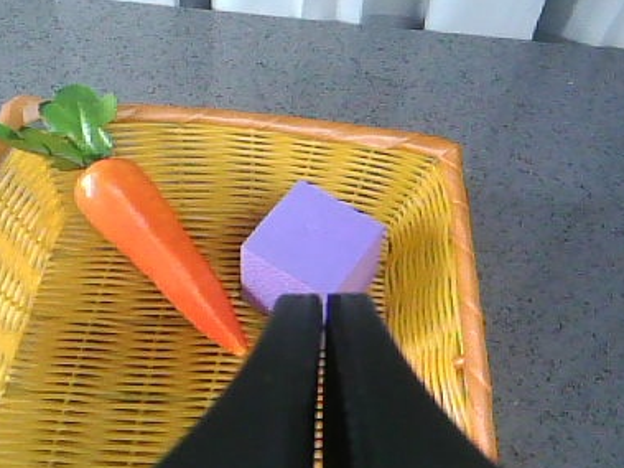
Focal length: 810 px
How far away does the spot at 252,56 sit from the point where this was shot? Answer in a sentence.
=> Looking through the camera, the spot at 252,56 is about 637 mm away.
Guess how far the spot at 173,327 is from the lens. Answer in a sentence.
=> The range from the camera to the spot at 173,327 is 489 mm.
Of the spot at 135,384 and the spot at 550,259, which one is farther from the camera? Answer in a sentence.
=> Given the spot at 550,259 and the spot at 135,384, the farther one from the lens is the spot at 550,259.
Estimate the real-world distance between the spot at 346,104 and the spot at 252,56. Answer in a sentence.
=> Measured point to point, the spot at 346,104 and the spot at 252,56 are 87 mm apart.
distance camera the spot at 498,213
Tell me briefly.
=> The depth of the spot at 498,213 is 575 mm.
Is the spot at 346,104 nearer than 280 mm to the camera or not?
=> no
